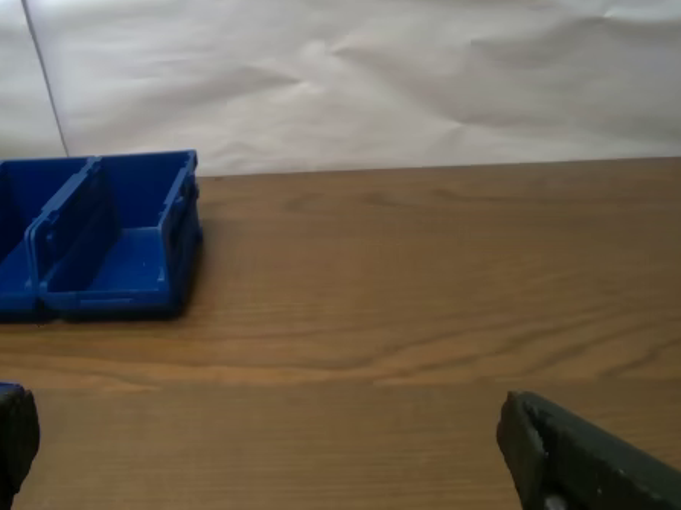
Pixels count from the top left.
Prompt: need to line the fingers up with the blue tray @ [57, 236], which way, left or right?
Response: left

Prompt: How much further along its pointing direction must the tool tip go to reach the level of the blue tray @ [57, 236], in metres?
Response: 0.256 m

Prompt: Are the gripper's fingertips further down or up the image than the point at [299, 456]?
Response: up

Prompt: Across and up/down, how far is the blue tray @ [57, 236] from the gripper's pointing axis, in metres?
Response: 0.168 m left, 0.102 m down

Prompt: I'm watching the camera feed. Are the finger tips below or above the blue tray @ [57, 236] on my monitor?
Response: below

